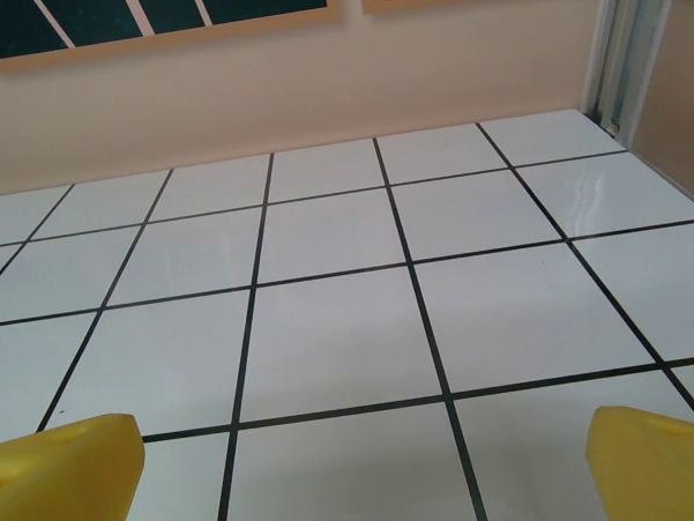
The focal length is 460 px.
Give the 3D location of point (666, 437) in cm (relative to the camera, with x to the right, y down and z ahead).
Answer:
(5.3, 2.9, 7.3)

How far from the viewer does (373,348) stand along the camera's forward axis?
0.786 ft

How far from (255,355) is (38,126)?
37.6 cm

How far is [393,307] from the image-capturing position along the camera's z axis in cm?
26.1

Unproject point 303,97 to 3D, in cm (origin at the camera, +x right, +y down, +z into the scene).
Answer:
(-4.3, -16.0, 45.0)

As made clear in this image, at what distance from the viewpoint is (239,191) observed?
15.60 inches

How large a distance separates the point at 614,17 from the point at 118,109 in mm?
470

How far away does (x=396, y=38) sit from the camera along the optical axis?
42.6cm

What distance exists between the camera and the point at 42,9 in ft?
1.312

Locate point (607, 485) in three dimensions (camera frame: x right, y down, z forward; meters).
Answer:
(0.050, 0.043, 0.085)

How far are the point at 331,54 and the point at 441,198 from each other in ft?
0.623

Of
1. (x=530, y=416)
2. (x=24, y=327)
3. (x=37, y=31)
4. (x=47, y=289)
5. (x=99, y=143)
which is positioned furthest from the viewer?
(x=99, y=143)

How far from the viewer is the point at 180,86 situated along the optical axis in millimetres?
439

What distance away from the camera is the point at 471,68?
442 mm

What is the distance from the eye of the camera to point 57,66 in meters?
0.424

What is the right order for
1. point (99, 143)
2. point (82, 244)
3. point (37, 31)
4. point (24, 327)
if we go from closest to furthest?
point (24, 327) → point (82, 244) → point (37, 31) → point (99, 143)

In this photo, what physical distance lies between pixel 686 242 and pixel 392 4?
12.16 inches

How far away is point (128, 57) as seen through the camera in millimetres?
423

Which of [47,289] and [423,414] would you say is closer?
[423,414]

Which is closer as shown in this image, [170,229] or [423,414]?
[423,414]

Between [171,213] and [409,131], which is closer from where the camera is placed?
[171,213]

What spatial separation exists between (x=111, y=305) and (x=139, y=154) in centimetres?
23.2

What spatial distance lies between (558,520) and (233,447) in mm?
135
